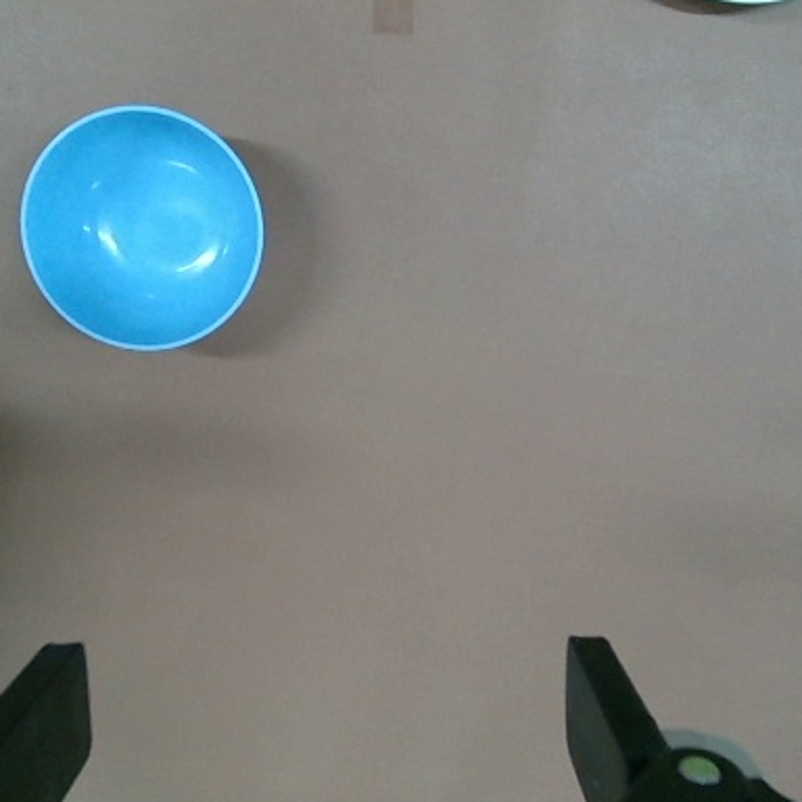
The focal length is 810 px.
From the jaws, how far left or right is the blue bowl at [140, 220]? Around 13.6 cm left.
Identify whether the end effector should move up or down in the wrist image to point at the blue bowl at [140, 220]. It's up.
How far from the camera would you say the blue bowl at [140, 220] is? The depth is 48.8 cm.
